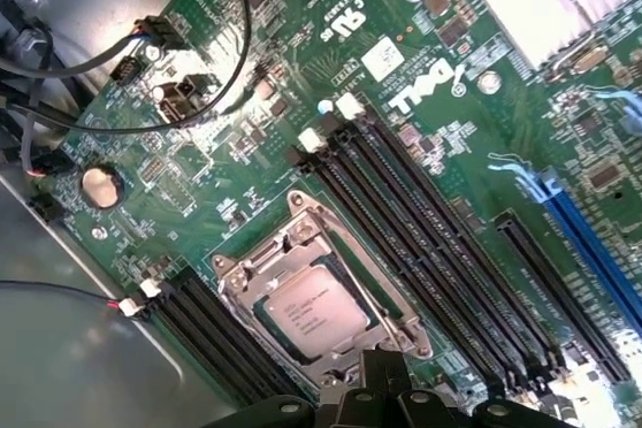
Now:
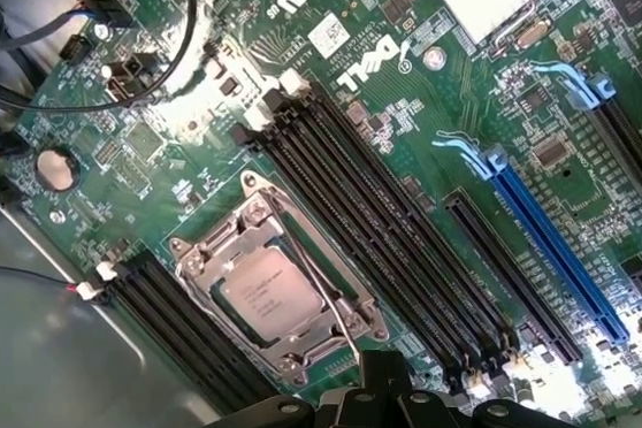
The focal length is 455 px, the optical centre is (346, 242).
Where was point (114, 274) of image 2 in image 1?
[158, 291]
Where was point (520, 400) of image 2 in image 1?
[563, 417]
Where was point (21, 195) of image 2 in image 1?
[63, 211]
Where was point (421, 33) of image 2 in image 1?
[476, 58]
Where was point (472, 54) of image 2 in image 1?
[527, 79]
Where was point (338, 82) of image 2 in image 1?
[390, 104]
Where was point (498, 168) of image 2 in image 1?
[554, 192]
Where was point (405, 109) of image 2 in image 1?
[457, 132]
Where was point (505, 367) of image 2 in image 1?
[552, 386]
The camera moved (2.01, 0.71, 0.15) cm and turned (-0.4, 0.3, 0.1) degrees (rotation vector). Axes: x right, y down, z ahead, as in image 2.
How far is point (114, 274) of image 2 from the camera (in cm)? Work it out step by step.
In image 1: (158, 291)
Lens distortion: small
Without the rotation = (158, 291) rotated by (0.4, -0.3, -0.1) degrees = (155, 288)
Parallax in x = 155 - 114 = 41 px
Pixels from centre = 155 - 346 = -191 px
Depth = (focal length * move right - pixels from centre * move ahead) / parallax = (455 * 2.01 - (-191) * 0.15) / 41 = (914.55 - (-28.65)) / 41 = 943.2 / 41 = 23.0 cm
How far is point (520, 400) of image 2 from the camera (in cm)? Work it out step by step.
In image 1: (563, 417)
Lens distortion: small
Without the rotation = (563, 417) rotated by (0.4, -0.3, -0.1) degrees = (560, 413)
Parallax in x = 560 - 520 = 40 px
Pixels from centre = 560 - 346 = 214 px
Depth = (focal length * move right - pixels from centre * move ahead) / parallax = (455 * 2.01 - 214 * 0.15) / 40 = (914.55 - 32.1) / 40 = 882.45 / 40 = 22.1 cm
